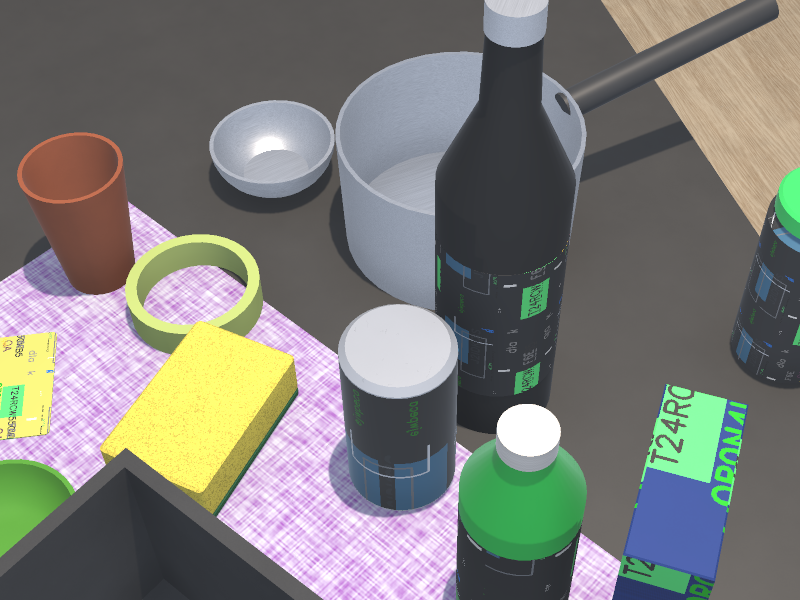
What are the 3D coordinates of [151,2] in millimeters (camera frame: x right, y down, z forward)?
(-224, -268, 1079)

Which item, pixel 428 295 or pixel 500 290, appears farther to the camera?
pixel 428 295

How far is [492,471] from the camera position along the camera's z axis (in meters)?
0.578

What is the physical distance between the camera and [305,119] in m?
0.930

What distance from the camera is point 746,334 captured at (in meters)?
0.771

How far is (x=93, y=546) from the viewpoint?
2.034 feet

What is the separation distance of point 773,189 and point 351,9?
3.481 ft

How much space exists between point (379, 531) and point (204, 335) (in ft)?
0.558

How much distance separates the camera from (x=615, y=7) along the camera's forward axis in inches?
88.12

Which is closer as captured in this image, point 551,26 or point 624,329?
point 624,329

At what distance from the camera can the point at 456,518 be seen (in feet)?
2.367

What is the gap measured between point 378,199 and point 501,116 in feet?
0.627

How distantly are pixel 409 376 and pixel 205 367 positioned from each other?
6.68 inches

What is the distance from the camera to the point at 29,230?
89.2 cm

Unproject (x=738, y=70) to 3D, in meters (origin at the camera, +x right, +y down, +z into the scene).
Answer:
(0.595, -0.404, 2.109)

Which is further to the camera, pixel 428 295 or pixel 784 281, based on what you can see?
pixel 428 295

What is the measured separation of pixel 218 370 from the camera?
750 mm
